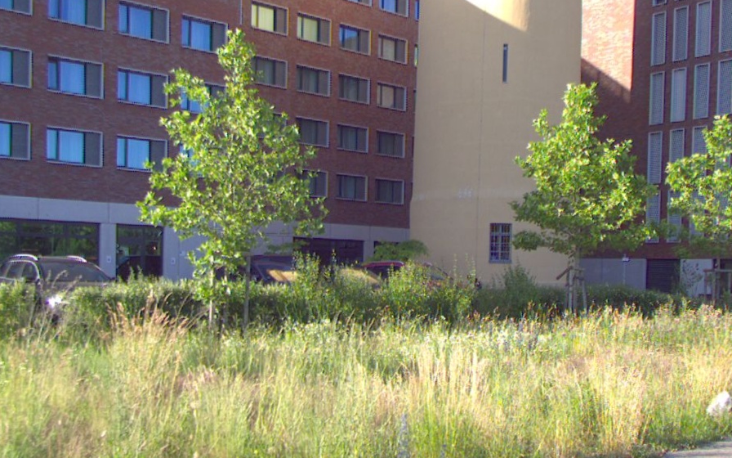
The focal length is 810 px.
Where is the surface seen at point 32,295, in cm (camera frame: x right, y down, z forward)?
(-551, 106, 1306)

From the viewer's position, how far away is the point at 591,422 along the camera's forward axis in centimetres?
766

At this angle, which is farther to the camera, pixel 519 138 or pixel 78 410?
pixel 519 138

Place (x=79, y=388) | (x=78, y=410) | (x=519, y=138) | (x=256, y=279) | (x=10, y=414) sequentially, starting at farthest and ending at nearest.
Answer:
(x=519, y=138)
(x=256, y=279)
(x=79, y=388)
(x=78, y=410)
(x=10, y=414)

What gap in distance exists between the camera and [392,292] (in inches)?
699

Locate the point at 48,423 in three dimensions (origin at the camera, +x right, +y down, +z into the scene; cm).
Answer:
(-253, 148, 624)

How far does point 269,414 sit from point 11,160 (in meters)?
31.0

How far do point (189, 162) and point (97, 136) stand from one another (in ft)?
79.8

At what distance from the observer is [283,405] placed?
629cm

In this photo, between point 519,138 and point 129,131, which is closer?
point 129,131

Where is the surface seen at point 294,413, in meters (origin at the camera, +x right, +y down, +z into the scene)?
(-0.61, 1.50, 6.75)

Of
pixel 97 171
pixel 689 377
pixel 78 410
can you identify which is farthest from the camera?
pixel 97 171

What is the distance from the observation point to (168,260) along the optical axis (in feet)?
127

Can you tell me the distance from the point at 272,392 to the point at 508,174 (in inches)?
1376

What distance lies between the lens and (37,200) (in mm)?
34781

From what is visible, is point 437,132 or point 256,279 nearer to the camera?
point 256,279

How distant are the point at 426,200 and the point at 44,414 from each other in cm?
3624

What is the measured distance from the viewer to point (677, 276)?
42.4 meters

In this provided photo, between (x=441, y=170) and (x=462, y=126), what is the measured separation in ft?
7.55

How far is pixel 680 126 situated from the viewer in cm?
4840

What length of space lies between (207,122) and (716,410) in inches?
350

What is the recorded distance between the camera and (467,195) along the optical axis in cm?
4037

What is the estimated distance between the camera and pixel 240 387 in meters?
7.51
